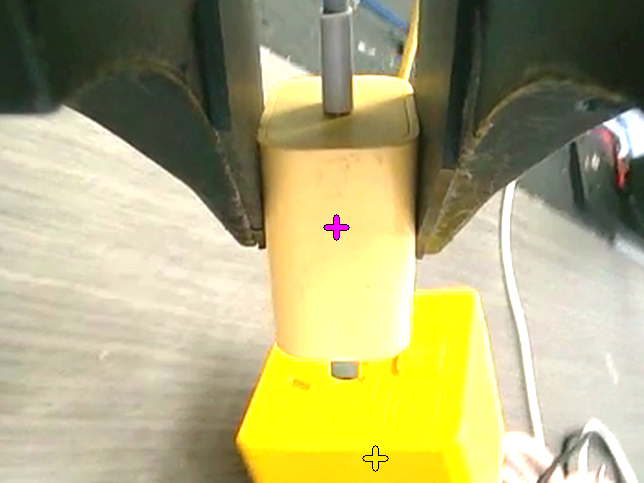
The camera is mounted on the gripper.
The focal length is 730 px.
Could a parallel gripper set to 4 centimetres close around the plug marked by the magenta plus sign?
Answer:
Yes
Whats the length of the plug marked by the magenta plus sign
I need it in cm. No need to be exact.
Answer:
4 centimetres
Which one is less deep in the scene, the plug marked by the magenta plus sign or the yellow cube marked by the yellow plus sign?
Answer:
The plug
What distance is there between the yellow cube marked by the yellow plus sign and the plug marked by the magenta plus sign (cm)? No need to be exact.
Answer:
7 centimetres
